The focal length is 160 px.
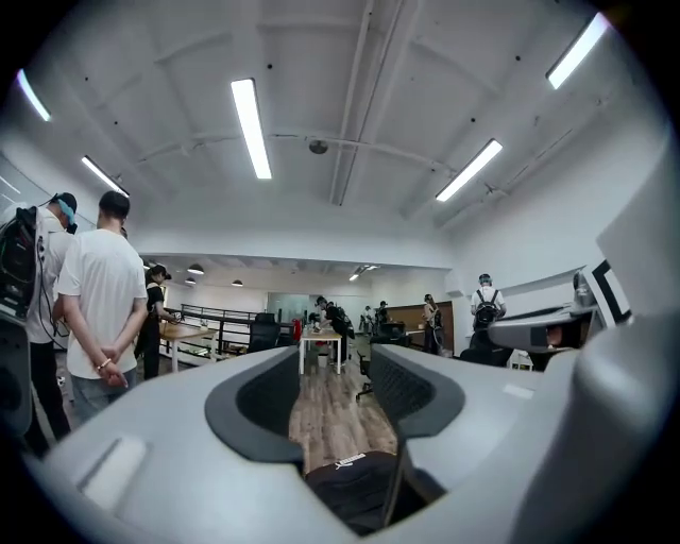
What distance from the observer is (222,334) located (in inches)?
100.36

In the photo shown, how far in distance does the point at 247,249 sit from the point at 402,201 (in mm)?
3556

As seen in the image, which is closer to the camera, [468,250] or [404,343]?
[404,343]

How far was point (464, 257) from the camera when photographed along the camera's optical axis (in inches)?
130.08

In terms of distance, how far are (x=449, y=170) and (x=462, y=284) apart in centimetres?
270.8

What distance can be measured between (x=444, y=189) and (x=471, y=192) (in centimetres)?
137.2

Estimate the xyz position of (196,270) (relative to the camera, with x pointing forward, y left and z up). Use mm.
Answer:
(4238, 4554, -16)

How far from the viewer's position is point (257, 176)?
72.50 inches

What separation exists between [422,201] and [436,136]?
1.612 metres

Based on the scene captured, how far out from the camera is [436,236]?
147.50 inches

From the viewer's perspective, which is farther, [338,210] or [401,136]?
[338,210]

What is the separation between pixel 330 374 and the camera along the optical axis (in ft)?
9.586

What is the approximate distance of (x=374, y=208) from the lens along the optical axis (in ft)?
11.980

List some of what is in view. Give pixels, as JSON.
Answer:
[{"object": "backpack", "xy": [357, 483]}]

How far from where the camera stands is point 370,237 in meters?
3.421

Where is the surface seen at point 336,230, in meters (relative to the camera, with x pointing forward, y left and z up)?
(3.336, 0.005, 0.847)

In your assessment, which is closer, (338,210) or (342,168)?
(342,168)

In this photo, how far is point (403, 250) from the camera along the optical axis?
3.467m
